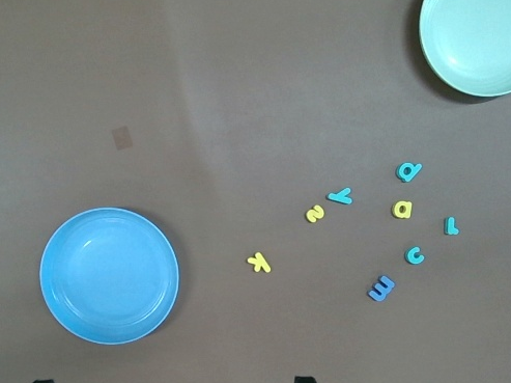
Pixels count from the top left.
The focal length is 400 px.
Give your best guess for how wide the blue plate located at (110,265) is. Use a full sentence.

The width across the blue plate located at (110,265) works out to 19.7 centimeters.

